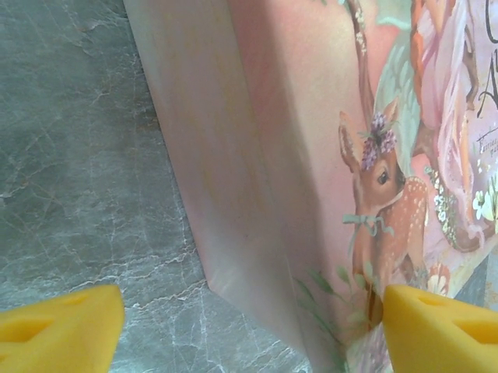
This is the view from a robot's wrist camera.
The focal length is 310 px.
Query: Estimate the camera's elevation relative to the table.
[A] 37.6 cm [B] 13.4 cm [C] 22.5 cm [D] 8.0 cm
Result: B
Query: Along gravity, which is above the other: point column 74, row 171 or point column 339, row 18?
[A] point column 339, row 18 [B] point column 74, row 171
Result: A
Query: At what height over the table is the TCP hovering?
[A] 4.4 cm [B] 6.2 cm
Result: B
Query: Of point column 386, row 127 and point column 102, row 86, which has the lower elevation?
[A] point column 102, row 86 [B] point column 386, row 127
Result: A
